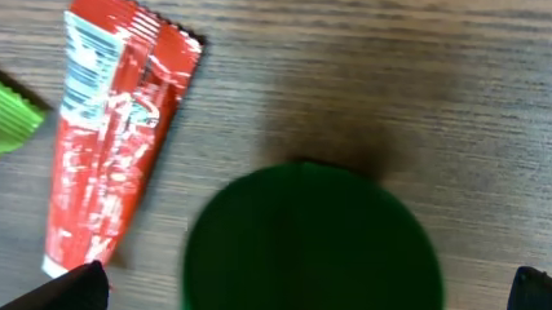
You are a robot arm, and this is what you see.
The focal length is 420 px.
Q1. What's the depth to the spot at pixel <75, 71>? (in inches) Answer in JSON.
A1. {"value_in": 4.6}

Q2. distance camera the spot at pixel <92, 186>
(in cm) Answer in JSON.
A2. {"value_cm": 14.6}

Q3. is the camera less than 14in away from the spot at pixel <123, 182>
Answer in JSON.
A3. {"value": true}

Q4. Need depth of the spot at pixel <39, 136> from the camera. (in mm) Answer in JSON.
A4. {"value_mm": 154}

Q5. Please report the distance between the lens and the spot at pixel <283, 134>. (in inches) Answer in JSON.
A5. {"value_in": 4.9}

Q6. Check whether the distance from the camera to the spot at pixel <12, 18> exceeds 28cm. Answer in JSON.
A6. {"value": false}

